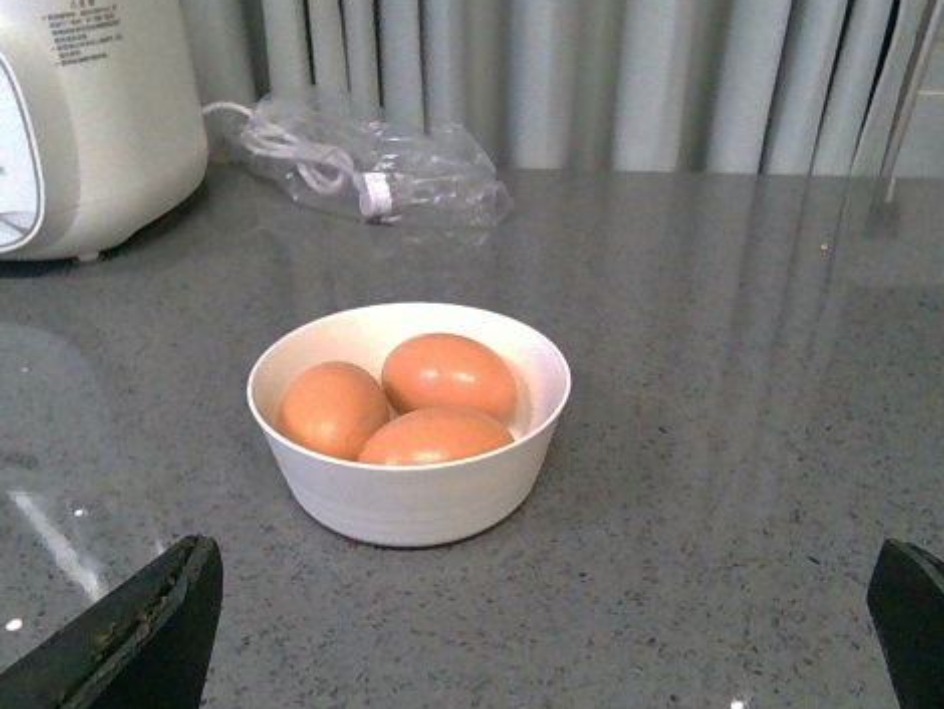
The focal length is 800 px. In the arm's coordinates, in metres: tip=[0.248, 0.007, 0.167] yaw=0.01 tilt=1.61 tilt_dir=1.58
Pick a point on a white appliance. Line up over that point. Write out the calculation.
White appliance: at (13, 117)
Going straight down, the gripper lands: below the picture
Gap right in the picture ≈ -0.250 m
Gap up in the picture ≈ 0.361 m
Picture right, in the arm's axes = (cos(yaw), sin(yaw)) = (cos(0.01), sin(0.01)) = (1.000, 0.010)
Picture up, in the arm's axes = (-sin(yaw), cos(yaw)) = (-0.010, 1.000)
Move = gap right × picture right + gap up × picture up = -0.250 × (1.000, 0.010) + 0.361 × (-0.010, 1.000) = (-0.254, 0.358) m
Goal = tip + move = (0.248, 0.007) + (-0.254, 0.358) = (-0.006, 0.365) m
Length of the move = √((-0.254)² + 0.358²) = 0.439 m
Lined up before the move (within 0.02 m)? 0.439 ≥ 0.02, so no
